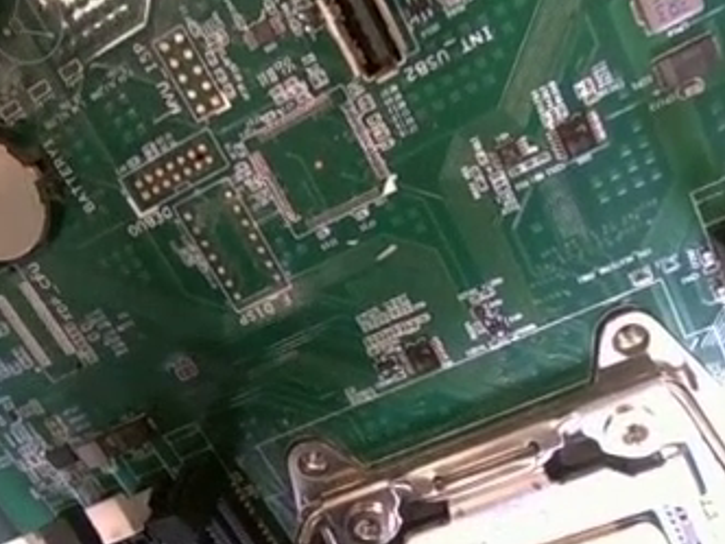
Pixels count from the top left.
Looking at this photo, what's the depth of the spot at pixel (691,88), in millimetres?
124 millimetres
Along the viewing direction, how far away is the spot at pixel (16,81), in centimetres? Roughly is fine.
13 centimetres
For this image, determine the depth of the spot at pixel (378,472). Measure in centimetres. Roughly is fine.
15 centimetres
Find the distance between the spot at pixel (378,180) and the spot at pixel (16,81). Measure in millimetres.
57 millimetres
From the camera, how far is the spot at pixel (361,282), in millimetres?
138 millimetres
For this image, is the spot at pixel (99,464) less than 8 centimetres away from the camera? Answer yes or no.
no
